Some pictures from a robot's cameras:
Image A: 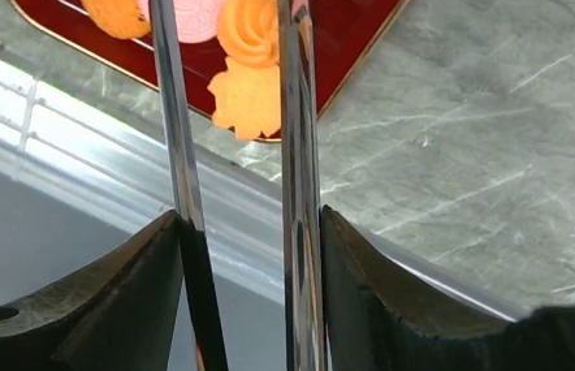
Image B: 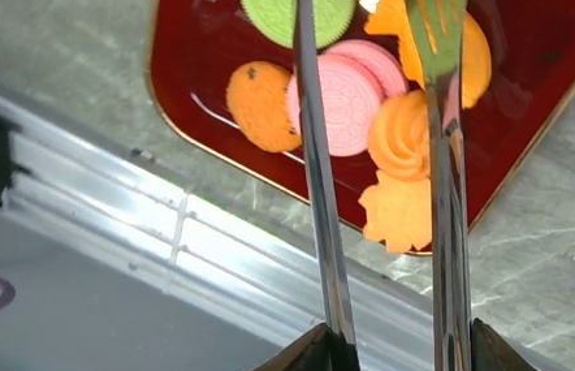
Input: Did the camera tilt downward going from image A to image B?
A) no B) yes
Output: A) no
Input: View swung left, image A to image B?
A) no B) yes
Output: B) yes
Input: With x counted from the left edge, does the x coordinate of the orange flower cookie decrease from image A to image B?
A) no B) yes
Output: A) no
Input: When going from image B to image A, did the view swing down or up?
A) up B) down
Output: B) down
